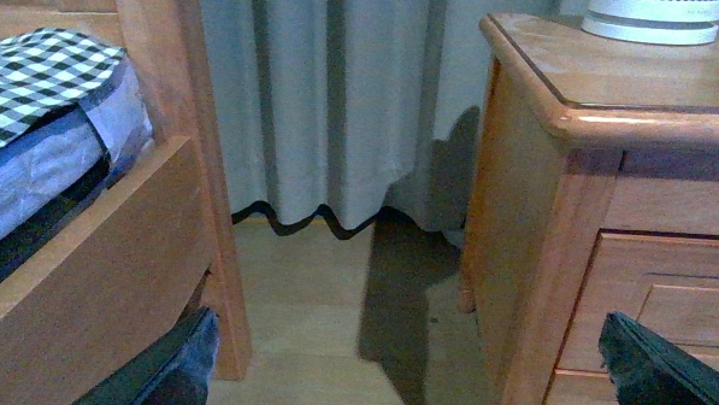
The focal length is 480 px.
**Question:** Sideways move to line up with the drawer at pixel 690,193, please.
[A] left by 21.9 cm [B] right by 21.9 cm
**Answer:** [B]

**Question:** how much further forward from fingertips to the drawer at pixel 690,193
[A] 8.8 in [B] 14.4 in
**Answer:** [A]

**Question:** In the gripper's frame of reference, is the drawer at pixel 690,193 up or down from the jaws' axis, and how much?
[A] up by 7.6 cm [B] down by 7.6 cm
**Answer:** [B]

